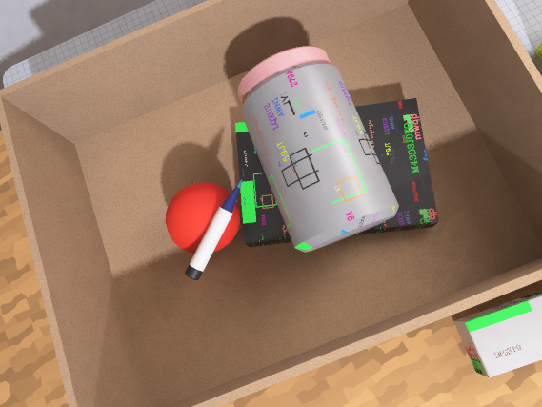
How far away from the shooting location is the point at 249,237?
429 mm

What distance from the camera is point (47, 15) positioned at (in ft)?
2.717

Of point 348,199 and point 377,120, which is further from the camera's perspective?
point 377,120

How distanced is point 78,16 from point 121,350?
69.5 centimetres

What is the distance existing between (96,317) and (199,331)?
95 millimetres

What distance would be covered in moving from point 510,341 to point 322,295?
15.8cm

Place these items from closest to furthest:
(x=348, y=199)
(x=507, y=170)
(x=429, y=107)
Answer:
(x=348, y=199)
(x=507, y=170)
(x=429, y=107)

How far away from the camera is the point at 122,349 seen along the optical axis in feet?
1.386

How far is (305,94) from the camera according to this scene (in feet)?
1.144

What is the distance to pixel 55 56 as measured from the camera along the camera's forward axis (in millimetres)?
536

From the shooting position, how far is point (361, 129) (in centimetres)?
36.2

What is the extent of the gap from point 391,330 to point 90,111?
347mm

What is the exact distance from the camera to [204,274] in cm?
45.3

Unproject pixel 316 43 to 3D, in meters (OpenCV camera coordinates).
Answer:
(0.049, -0.170, 0.494)

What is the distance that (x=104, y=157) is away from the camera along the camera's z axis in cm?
49.5

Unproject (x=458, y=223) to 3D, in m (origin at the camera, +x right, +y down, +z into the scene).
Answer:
(0.175, 0.019, 0.433)
